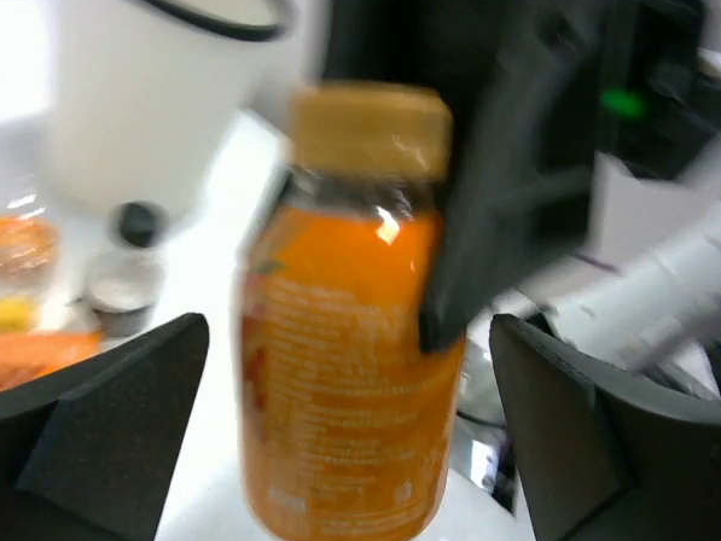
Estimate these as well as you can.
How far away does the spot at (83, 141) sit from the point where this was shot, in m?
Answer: Around 0.434 m.
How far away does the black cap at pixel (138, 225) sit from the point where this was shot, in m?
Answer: Around 0.318 m.
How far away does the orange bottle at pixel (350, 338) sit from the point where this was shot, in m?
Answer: Around 0.111 m.
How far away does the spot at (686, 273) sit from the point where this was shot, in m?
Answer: Around 0.418 m.
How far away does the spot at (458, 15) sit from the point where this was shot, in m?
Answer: Around 0.154 m.
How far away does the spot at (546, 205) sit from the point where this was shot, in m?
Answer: Around 0.137 m.
